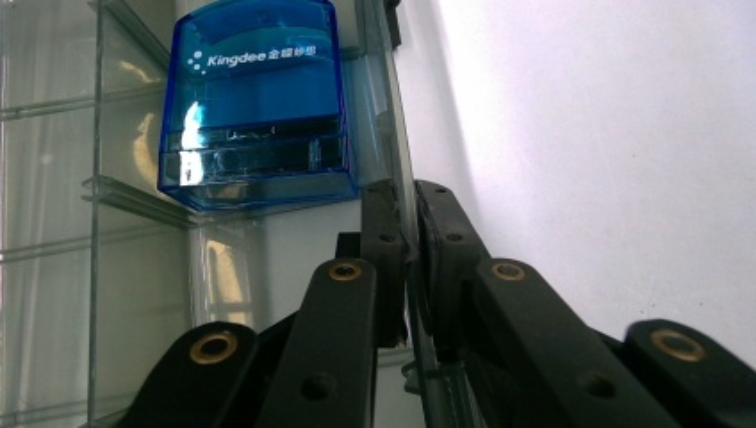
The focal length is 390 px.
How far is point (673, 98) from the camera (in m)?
0.11
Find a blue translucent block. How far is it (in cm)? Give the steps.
Pixel: (255, 147)
Opposite edges: (164, 108), (343, 98)
Size in pixels = √((343 − 164)² + (108 − 98)²) = 179 px
Real size ≈ 5.0 cm
Distance = focal length × real size ÷ size in pixels = 390 × 5.0 ÷ 179 = 10.9 cm
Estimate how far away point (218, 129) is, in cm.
10.2
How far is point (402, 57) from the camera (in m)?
0.12
